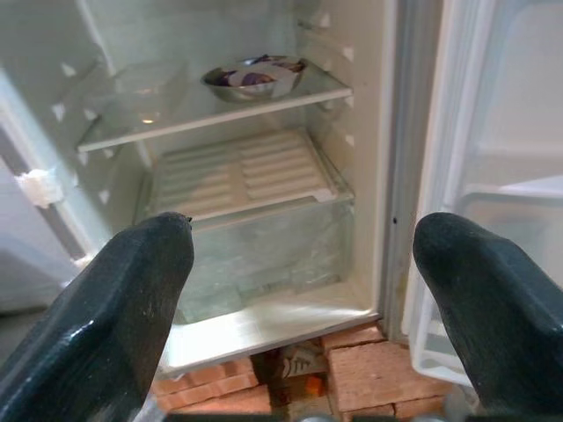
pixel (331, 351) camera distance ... 67.8 centimetres.
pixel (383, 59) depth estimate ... 40.0 centimetres.
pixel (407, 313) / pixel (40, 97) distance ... 54.0 centimetres.
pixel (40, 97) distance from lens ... 39.9 centimetres.
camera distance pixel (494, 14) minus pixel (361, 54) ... -19.9 centimetres.
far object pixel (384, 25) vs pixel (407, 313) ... Pixel (407, 313).
